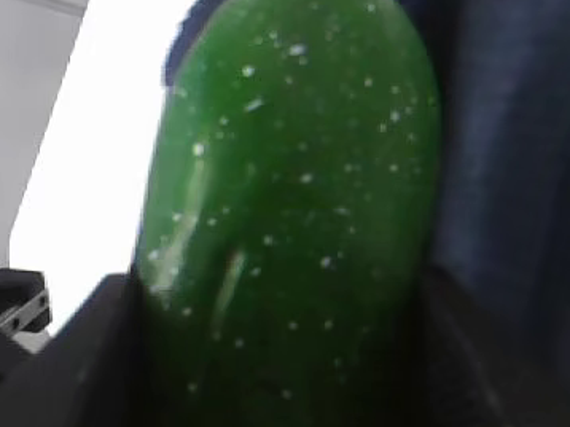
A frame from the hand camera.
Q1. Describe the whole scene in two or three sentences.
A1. A shiny green object with a rounded end and small pale specks dominates the view. Behind it are a dark navy area on the right and a bright white area on the left. Dark, blurry shapes sit along the lower edges, with a small black and silvery part at the left.

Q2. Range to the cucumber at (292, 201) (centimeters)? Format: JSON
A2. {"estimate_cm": 9.7}

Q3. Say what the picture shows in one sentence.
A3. A rounded, speckled green object that looks like a cucumber fills the middle of a blurry close-up view.

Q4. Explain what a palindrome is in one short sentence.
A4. A palindrome is a word or phrase that reads the same forwards and backwards.

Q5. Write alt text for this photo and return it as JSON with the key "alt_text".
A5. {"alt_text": "Blurry close-up of a rounded green object with pale specks, in front of a dark blue surface and a bright white area"}

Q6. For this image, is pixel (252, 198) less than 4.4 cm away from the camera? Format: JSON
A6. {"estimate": false}

